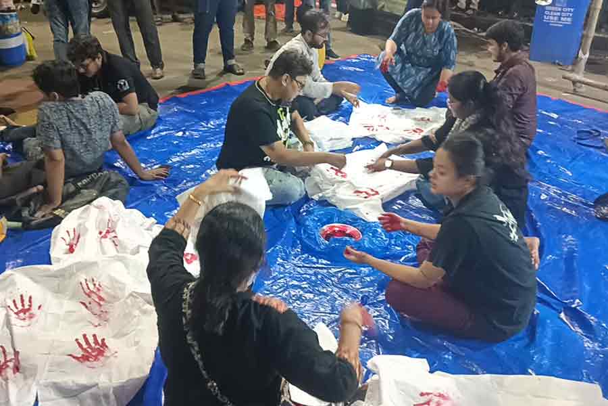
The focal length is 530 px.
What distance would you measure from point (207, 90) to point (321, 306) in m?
2.61

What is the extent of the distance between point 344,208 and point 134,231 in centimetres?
103

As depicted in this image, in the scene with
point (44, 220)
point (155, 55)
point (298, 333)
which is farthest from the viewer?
point (155, 55)

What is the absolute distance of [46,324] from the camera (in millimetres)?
1896

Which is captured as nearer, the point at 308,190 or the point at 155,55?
the point at 308,190

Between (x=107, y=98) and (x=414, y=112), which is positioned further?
(x=414, y=112)

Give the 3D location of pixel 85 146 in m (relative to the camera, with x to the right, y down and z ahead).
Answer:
(-1.06, -0.27, 2.59)

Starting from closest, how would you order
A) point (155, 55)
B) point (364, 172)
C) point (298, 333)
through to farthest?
1. point (298, 333)
2. point (364, 172)
3. point (155, 55)

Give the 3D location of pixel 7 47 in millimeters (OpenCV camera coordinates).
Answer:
(-2594, -1358, 4680)

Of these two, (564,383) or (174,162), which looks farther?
(174,162)

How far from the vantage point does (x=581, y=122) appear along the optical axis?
154 inches

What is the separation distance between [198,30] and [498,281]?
3.60 metres

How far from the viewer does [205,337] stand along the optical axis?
113 cm

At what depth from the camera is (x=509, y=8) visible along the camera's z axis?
21.8 feet

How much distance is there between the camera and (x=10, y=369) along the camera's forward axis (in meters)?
1.72

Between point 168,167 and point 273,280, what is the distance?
1149 mm

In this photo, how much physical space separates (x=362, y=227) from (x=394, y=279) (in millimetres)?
641

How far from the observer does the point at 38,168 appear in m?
2.66

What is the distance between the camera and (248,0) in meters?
5.49

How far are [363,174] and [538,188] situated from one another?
3.35 ft

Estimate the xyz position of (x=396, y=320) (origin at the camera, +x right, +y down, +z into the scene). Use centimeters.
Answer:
(36, 46, 210)

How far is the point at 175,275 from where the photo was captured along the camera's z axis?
4.11ft

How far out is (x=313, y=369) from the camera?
110 centimetres
